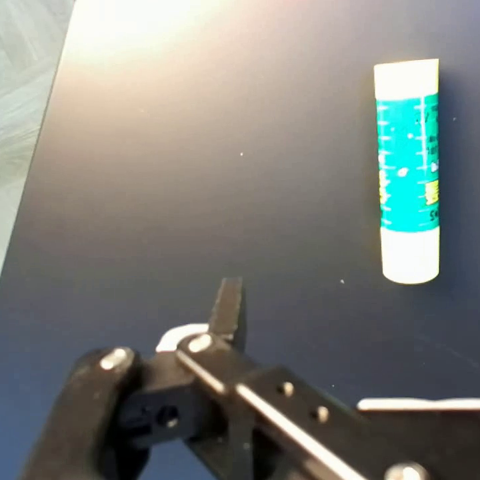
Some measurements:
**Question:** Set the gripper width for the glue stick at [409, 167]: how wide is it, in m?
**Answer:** That'd be about 0.029 m.

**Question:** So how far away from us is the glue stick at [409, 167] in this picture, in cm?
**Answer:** The depth is 24.2 cm.

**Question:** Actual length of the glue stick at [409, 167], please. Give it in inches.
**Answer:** close to 4.6 in

